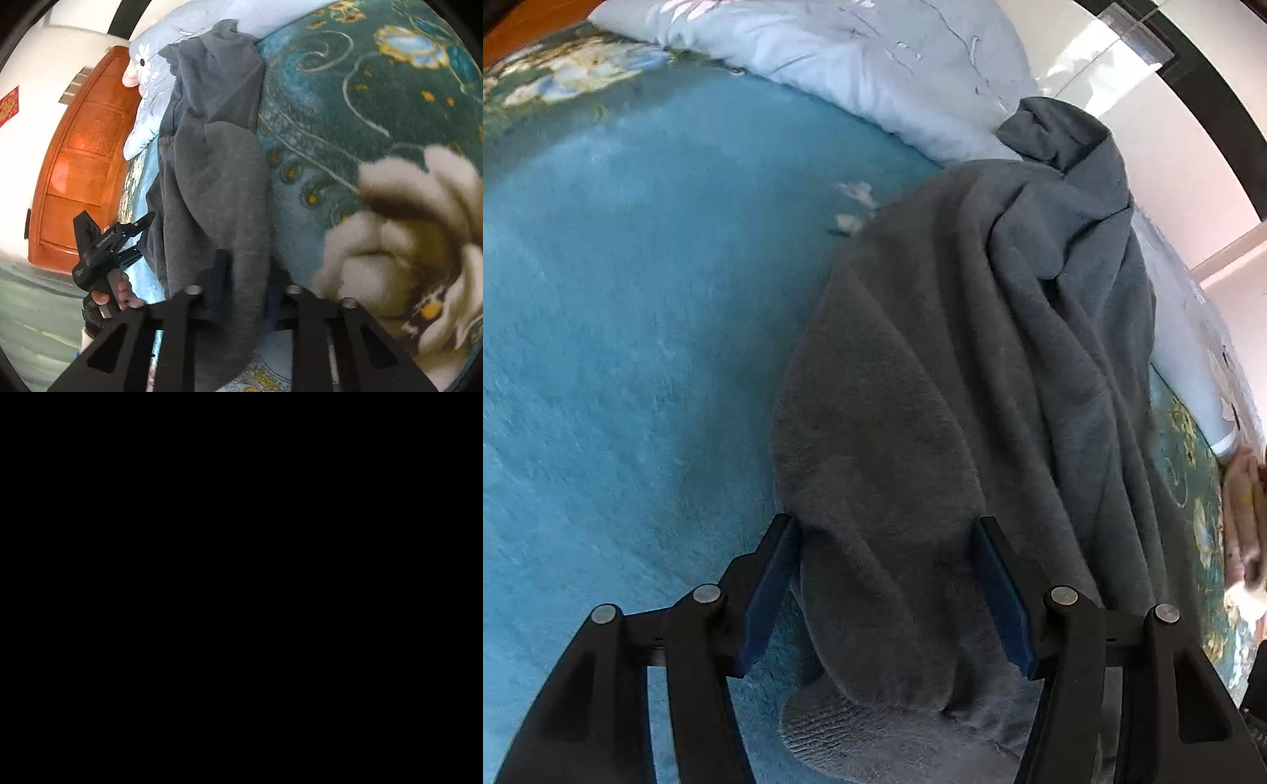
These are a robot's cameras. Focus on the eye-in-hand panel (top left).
Which lies at a shorter distance from the camera: pixel (327, 265) or pixel (143, 159)? Return JSON.
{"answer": "pixel (327, 265)"}

Measure pixel (190, 87) to pixel (327, 265), straight line. In millimeters, please. Return JSON.
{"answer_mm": 292}

Are the camera and pixel (389, 262) separated by more than 30 mm? Return JSON.
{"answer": true}

